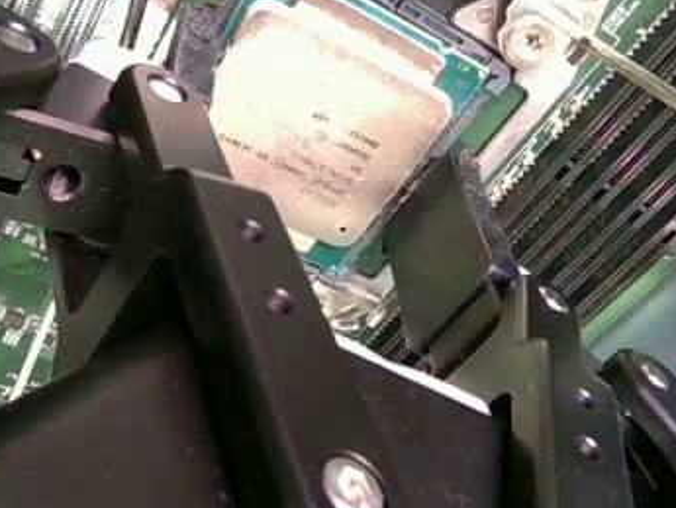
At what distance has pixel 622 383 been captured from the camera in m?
0.126

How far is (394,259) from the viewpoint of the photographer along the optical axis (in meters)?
0.156

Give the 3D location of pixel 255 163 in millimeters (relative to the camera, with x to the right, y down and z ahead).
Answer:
(-16, -17, 147)

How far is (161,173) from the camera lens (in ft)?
0.318

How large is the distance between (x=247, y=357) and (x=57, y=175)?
4.8 centimetres

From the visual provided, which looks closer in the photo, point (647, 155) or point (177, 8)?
point (177, 8)

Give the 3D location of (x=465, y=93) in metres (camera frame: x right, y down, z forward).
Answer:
(0.023, -0.029, 0.145)

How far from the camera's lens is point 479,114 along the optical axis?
5.99 inches

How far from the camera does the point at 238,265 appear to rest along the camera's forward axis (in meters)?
0.083

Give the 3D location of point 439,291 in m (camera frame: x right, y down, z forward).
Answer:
(0.018, 0.007, 0.140)

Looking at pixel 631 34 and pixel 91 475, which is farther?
pixel 631 34

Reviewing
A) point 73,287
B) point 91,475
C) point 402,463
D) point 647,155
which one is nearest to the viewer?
point 91,475

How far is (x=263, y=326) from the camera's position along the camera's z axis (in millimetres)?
78

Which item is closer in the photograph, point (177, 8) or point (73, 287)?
point (73, 287)

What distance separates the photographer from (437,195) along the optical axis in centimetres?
15.2

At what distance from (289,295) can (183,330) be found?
0.012 metres

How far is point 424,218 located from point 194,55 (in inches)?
2.10

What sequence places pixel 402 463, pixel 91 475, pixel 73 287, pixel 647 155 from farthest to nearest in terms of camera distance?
1. pixel 647 155
2. pixel 73 287
3. pixel 402 463
4. pixel 91 475

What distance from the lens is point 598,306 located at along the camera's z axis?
7.26 inches

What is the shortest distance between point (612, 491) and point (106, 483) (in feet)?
0.189

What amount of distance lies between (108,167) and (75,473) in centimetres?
5.6

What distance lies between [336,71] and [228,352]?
7.6 cm

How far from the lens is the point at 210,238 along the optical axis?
0.085m
